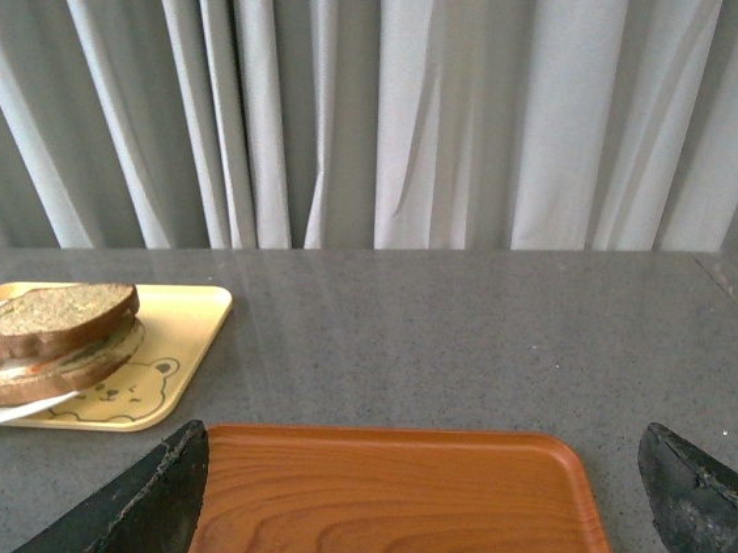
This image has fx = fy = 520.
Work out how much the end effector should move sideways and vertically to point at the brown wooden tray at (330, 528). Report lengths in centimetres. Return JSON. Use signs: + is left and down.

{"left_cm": 4, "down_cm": 23}

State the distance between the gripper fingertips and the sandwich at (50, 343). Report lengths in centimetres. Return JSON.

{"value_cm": 42}

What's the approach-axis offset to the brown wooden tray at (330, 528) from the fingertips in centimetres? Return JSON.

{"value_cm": 16}

